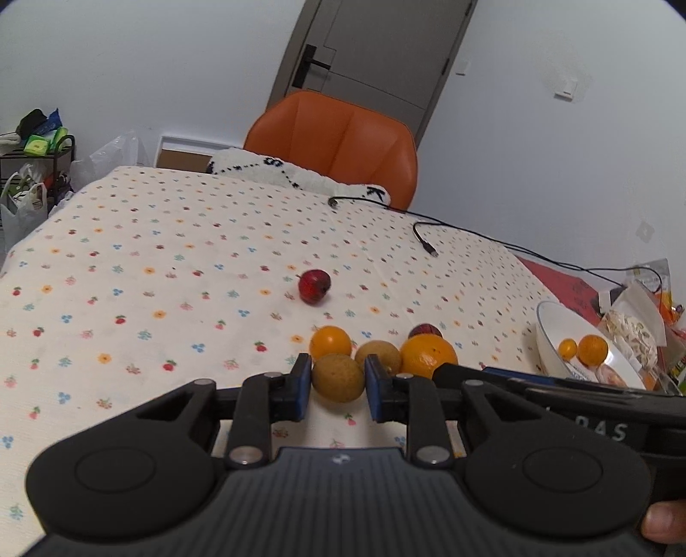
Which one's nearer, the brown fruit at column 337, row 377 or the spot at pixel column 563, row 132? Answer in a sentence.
Between the brown fruit at column 337, row 377 and the spot at pixel column 563, row 132, the one closer to the camera is the brown fruit at column 337, row 377.
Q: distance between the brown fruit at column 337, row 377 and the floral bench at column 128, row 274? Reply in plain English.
Straight-line distance, the brown fruit at column 337, row 377 to the floral bench at column 128, row 274: 0.164 m.
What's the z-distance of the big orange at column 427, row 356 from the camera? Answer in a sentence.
Seen from the camera, the big orange at column 427, row 356 lies at a depth of 0.184 m.
